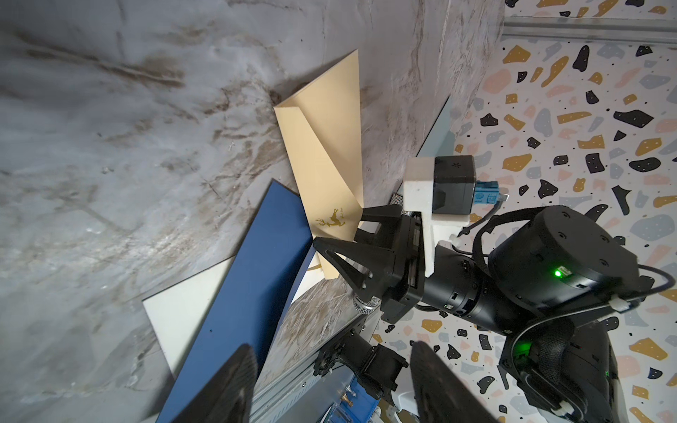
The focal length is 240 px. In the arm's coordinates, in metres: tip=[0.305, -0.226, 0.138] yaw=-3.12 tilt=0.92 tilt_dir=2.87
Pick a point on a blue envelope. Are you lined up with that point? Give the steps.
Blue envelope: at (238, 311)
Where the gripper would land if lowered straight down: (184, 222)
Offset right in the image ≈ 0.006 m
Offset up in the image ≈ -0.104 m
Image right, in the arm's axes = (cos(yaw), sin(yaw)) = (cos(-3.12), sin(-3.12)) = (-1.000, -0.022)
Image up, in the arm's axes = (-sin(yaw), cos(yaw)) = (0.022, -1.000)
Move = offset right · image right + offset up · image up = 0.006 · (-1.000, -0.022) + (-0.104) · (0.022, -1.000) = (-0.008, 0.104) m
Goal = tip + move = (0.305, -0.226) + (-0.008, 0.104) = (0.297, -0.122) m
Distance to move = √((-0.008)² + 0.104²) = 0.104 m
Lined up (within 0.02 m)? 0.104 ≥ 0.02, so no
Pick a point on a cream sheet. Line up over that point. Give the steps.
Cream sheet: at (183, 307)
Where the gripper would land if lowered straight down: (184, 222)
Offset right in the image ≈ -0.025 m
Offset up in the image ≈ -0.063 m
Image right, in the arm's axes = (cos(yaw), sin(yaw)) = (cos(-3.12), sin(-3.12)) = (-1.000, -0.022)
Image up, in the arm's axes = (-sin(yaw), cos(yaw)) = (0.022, -1.000)
Move = offset right · image right + offset up · image up = -0.025 · (-1.000, -0.022) + (-0.063) · (0.022, -1.000) = (0.024, 0.064) m
Goal = tip + move = (0.305, -0.226) + (0.024, 0.064) = (0.329, -0.162) m
Distance to move = √(0.024² + 0.064²) = 0.068 m
Lined up to begin with (within 0.02 m)? 0.068 ≥ 0.02, so no
